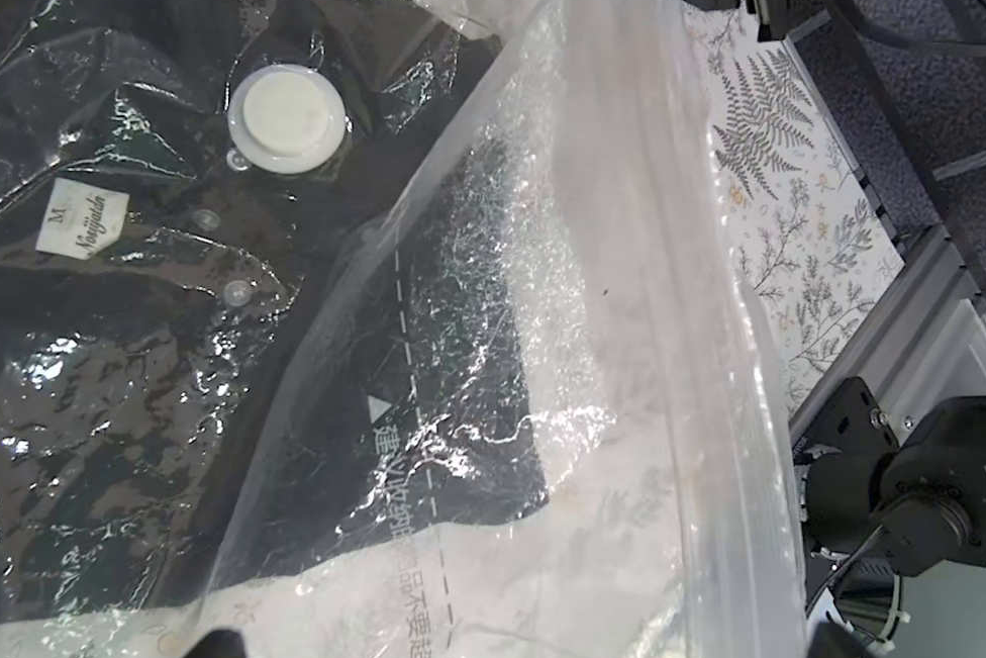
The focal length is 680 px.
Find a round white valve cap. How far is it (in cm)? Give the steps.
Pixel: (285, 109)
Edges: (228, 118), (347, 118)
Apparent size = 347 - 228 = 119 px
True size ≈ 5.6 cm
Depth = focal length * true size / apparent size = 680 * 5.6 / 119 = 32.0 cm
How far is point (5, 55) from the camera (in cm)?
27.6
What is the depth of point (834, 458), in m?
0.45
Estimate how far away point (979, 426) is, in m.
0.36
